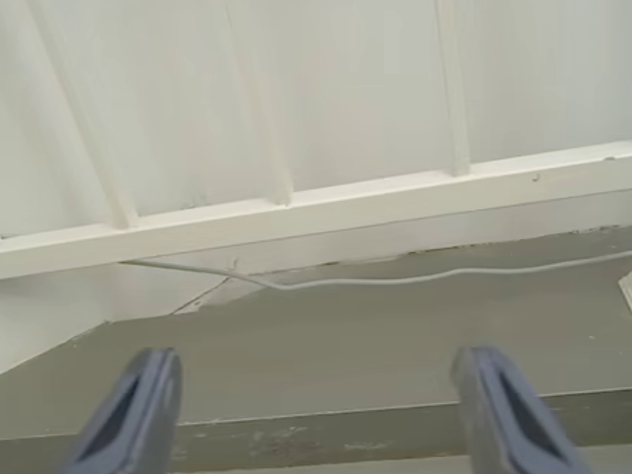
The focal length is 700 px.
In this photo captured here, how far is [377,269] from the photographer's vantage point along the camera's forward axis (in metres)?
0.993

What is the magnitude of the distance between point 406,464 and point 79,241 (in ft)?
1.514

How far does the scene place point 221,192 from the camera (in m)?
1.053

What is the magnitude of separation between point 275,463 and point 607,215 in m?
0.556

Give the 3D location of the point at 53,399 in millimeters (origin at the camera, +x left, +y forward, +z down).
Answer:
(338, 867, 210)

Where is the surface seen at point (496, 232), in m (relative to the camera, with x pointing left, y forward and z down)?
(-0.255, 0.998, -0.004)

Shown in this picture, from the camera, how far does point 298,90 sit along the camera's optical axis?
3.239 feet

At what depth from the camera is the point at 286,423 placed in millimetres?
740

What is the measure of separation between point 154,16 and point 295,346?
0.473 m

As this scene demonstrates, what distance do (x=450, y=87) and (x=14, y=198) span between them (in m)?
0.576

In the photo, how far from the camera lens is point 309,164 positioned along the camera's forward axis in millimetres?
1031

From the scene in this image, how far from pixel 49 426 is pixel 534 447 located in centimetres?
83.0

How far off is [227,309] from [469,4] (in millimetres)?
511

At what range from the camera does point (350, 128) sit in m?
1.004

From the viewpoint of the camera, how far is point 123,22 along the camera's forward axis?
944mm

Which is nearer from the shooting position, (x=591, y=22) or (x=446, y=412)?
(x=446, y=412)

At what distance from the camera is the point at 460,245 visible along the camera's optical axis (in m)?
1.016

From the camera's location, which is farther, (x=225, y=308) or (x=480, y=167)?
(x=225, y=308)

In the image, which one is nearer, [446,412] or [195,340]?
[446,412]

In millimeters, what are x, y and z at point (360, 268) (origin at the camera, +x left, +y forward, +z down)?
(-65, 1006, 47)

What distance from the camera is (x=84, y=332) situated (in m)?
1.009
